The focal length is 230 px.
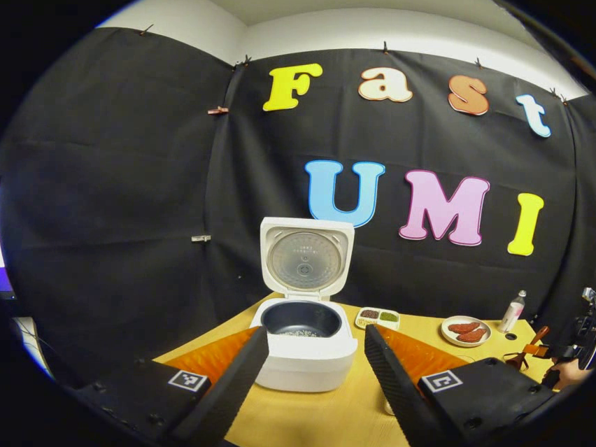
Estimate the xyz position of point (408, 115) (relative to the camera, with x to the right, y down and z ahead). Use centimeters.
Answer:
(43.5, -50.3, 72.5)

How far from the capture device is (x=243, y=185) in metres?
1.015

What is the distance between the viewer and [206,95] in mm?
896

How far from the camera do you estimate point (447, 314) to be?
0.714 metres

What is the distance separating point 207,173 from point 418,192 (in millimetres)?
958

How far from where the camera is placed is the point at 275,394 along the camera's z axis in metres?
0.363

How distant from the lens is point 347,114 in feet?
2.667

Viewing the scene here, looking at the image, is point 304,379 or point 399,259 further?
point 399,259

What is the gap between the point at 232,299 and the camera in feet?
3.621

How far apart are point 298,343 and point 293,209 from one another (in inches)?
26.80

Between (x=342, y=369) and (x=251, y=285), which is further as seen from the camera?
(x=251, y=285)

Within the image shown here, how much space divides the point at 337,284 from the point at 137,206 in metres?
0.809

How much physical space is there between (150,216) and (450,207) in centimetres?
119.2

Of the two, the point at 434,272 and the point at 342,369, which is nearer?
the point at 342,369

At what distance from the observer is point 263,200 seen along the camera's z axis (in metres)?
0.989

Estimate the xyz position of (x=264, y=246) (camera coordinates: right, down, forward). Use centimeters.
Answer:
(-9.0, 6.9, 58.2)

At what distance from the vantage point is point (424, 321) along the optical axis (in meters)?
0.697

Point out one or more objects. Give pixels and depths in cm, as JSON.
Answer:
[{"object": "glossy white rice cooker", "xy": [304, 348], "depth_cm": 35.2}]
